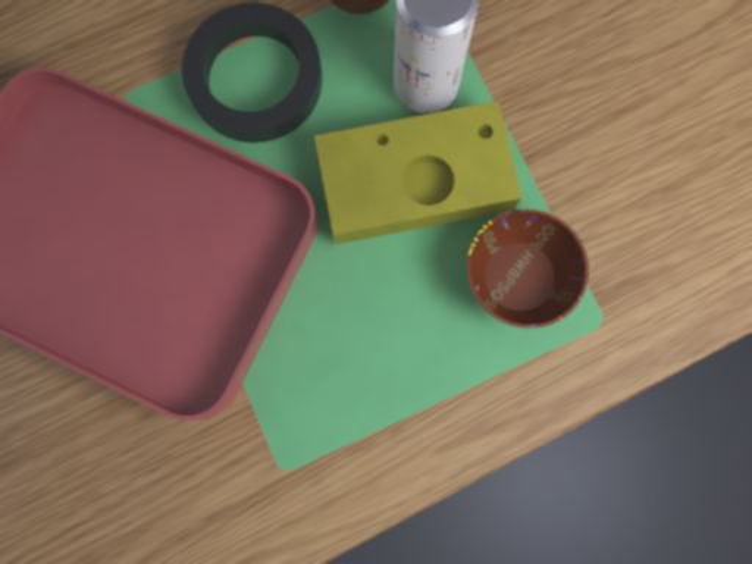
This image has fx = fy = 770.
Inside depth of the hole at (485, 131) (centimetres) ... 0.9 centimetres
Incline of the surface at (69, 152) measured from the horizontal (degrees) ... 0 deg
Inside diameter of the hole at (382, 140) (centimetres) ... 0.9 centimetres
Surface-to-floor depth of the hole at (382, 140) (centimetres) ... 0.7 centimetres
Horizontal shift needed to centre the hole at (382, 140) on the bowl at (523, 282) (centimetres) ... 14.5 centimetres
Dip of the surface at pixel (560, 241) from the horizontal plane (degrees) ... 66 deg
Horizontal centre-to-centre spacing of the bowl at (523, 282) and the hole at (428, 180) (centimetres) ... 9.9 centimetres
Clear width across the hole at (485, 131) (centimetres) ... 1.2 centimetres
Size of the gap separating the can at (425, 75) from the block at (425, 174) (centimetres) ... 1.2 centimetres
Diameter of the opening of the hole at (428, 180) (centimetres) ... 3.9 centimetres
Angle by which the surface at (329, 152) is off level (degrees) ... 0 deg
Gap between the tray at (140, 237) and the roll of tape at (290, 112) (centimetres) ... 1.5 centimetres
